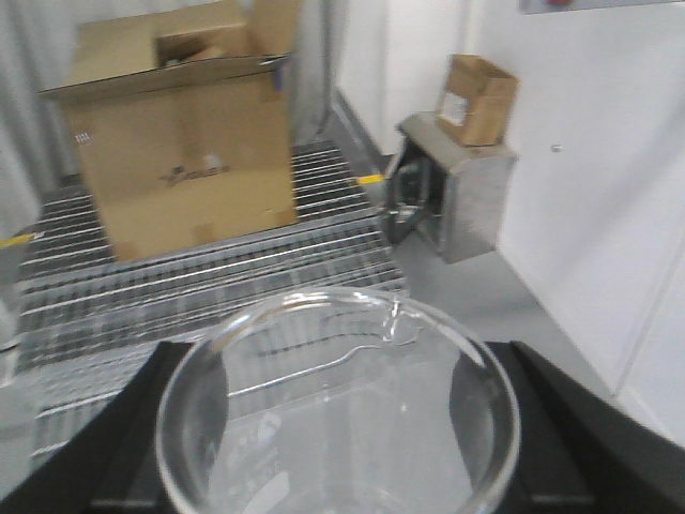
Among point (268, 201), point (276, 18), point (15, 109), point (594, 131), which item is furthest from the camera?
point (15, 109)

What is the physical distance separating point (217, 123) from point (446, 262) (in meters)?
0.844

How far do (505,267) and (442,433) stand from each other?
1.631m

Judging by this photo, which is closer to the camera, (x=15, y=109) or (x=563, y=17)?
(x=563, y=17)

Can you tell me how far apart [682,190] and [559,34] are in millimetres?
487

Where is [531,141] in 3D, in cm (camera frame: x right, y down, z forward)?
(51.6, -26.3, 143.9)

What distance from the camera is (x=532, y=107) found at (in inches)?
55.26

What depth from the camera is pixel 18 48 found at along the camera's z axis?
5.260ft

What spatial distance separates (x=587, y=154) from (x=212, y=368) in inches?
50.46

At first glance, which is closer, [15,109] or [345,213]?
[345,213]

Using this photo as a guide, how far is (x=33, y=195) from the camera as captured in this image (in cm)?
178.0

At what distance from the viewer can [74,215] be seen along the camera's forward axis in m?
1.615

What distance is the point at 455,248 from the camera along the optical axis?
1.669m

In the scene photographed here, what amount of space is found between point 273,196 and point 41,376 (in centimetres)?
70.5

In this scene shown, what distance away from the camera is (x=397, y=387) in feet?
0.391

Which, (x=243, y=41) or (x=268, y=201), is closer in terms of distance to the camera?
(x=268, y=201)

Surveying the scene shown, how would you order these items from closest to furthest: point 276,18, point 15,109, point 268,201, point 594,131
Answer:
point 594,131, point 276,18, point 268,201, point 15,109

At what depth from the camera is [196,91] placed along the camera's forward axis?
1.208 m

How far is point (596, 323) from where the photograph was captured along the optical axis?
4.309 feet

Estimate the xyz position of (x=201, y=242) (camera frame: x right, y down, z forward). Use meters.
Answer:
(-0.382, 0.010, 1.449)

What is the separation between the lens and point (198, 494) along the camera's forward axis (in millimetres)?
85

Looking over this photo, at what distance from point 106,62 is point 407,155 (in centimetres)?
85.2

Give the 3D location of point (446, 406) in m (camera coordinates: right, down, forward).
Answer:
(0.023, 0.037, 0.116)
